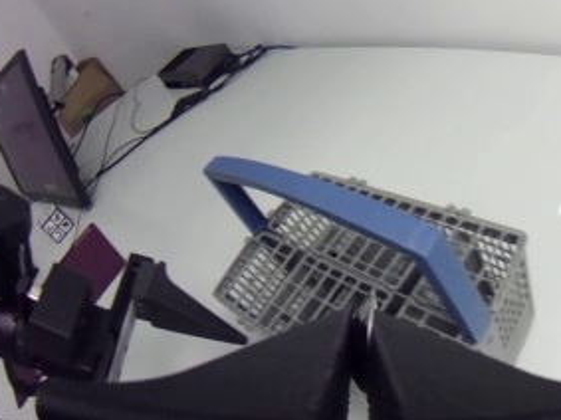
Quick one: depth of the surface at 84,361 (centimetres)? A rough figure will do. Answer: 26 centimetres
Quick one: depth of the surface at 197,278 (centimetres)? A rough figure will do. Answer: 61 centimetres
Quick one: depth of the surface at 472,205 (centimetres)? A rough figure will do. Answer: 45 centimetres
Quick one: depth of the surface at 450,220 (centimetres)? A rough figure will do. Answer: 31 centimetres
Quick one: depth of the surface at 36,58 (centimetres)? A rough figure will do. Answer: 232 centimetres
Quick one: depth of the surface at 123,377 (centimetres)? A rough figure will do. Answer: 57 centimetres
